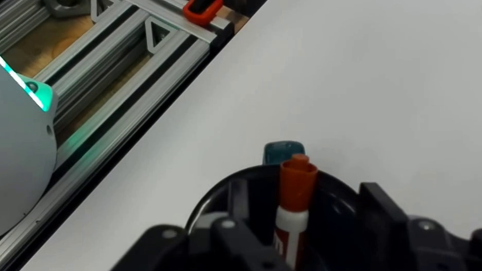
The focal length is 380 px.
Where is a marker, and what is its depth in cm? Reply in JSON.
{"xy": [298, 176], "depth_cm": 18.1}
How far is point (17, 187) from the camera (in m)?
0.27
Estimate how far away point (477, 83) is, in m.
0.35
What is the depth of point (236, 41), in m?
0.38
